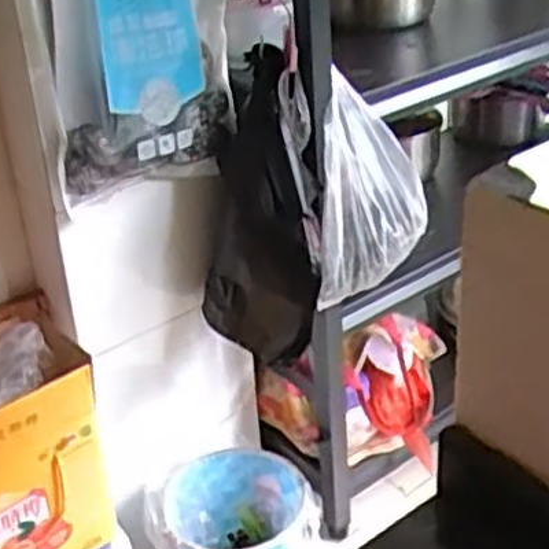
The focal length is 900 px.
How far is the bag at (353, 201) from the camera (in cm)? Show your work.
Edges: (332, 65), (377, 286)
Physical size ≈ 32.7 cm
Size in the image = √((377 - 332)² + (286 - 65)²) = 226 px
Depth = focal length × physical size / size in the image = 900 × 32.7 / 226 = 130.2 cm
